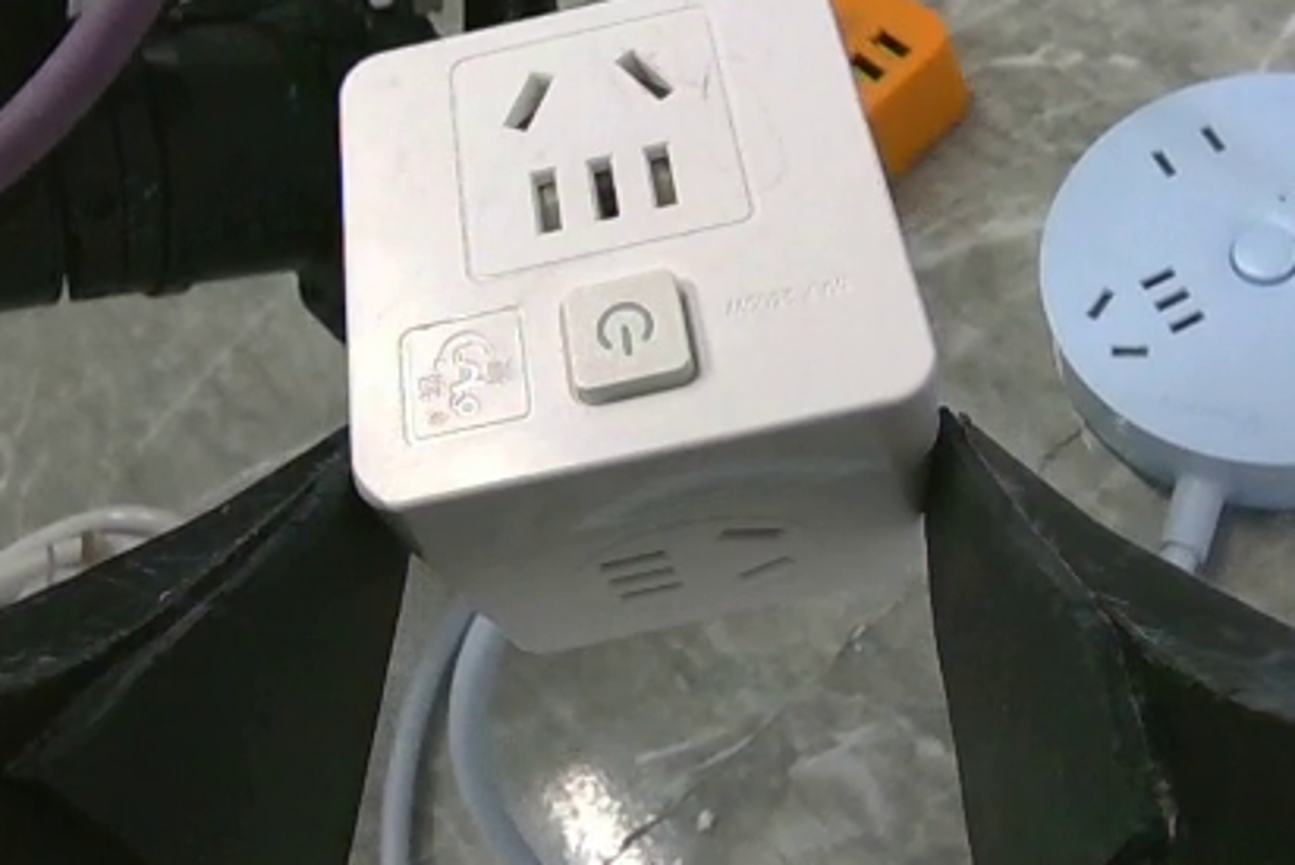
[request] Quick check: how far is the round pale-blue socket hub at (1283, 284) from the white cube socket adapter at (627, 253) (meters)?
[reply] 0.198
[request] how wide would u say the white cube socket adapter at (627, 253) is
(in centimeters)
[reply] 5.8
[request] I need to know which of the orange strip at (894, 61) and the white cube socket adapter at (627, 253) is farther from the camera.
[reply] orange strip
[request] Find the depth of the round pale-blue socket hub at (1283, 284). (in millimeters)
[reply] 273
